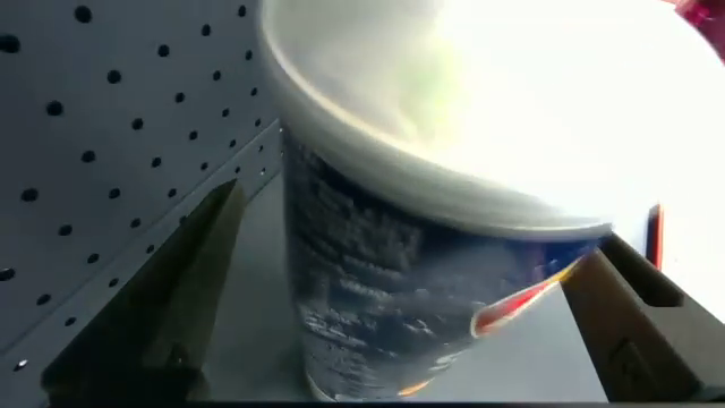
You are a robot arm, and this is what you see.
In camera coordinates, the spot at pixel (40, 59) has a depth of 13 centimetres.
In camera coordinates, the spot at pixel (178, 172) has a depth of 21 centimetres.
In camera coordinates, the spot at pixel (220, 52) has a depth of 20 centimetres.
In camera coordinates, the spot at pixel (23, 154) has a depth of 14 centimetres.
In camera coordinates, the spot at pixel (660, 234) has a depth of 29 centimetres.
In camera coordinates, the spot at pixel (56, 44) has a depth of 13 centimetres.
